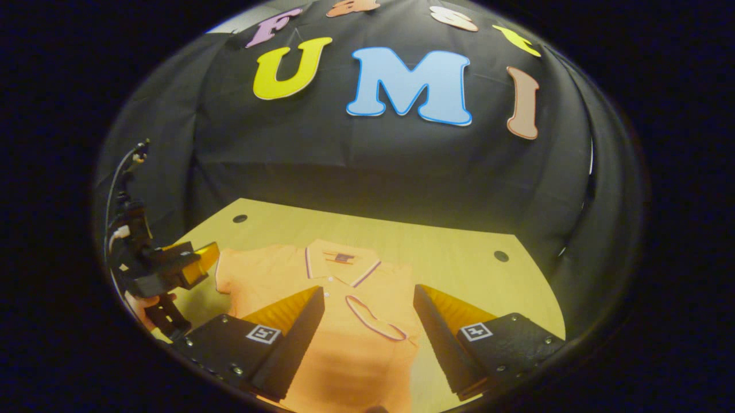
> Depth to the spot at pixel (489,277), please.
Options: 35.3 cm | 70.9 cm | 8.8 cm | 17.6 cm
35.3 cm
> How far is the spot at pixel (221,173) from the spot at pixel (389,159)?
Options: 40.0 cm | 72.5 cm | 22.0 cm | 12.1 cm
72.5 cm
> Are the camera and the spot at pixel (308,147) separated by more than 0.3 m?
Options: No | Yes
Yes
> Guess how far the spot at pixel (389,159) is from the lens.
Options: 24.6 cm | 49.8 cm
49.8 cm
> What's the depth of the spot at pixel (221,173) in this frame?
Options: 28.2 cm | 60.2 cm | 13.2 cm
60.2 cm
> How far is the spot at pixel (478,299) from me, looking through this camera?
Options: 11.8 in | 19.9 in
11.8 in
